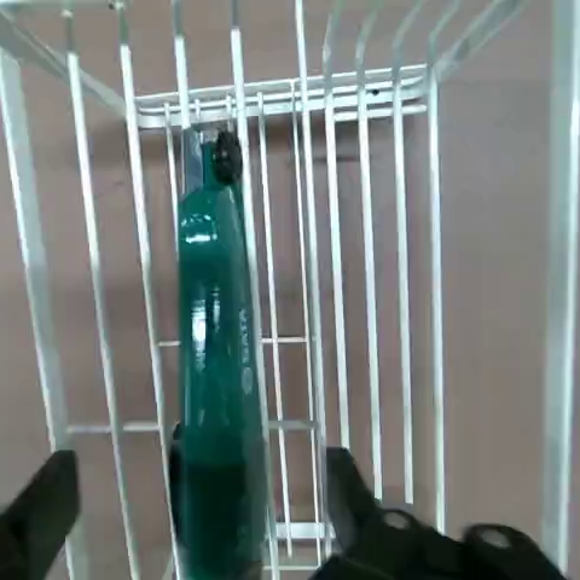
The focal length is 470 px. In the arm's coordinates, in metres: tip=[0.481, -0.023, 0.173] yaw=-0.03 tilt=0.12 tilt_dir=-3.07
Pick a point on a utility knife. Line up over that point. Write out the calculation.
Utility knife: at (212, 361)
Going straight down, the gripper lands at: (205, 456)
Gap right in the picture: about 0.003 m
Gap up in the picture: about 0.034 m
Picture right, in the arm's axes = (cos(yaw), sin(yaw)) = (cos(-0.03), sin(-0.03)) = (1.000, -0.030)
Picture up, in the arm's axes = (-sin(yaw), cos(yaw)) = (0.030, 1.000)
Move = gap right * picture right + gap up * picture up = 0.003 * (1.000, -0.030) + 0.034 * (0.030, 1.000) = (0.004, 0.034) m
Goal = tip + move = (0.481, -0.023) + (0.004, 0.034) = (0.485, 0.011) m
Distance to move = sqrt(0.004^2 + 0.034^2) = 0.034 m
Lined up before moving (within 0.02 m)? 0.034 >= 0.02, so no
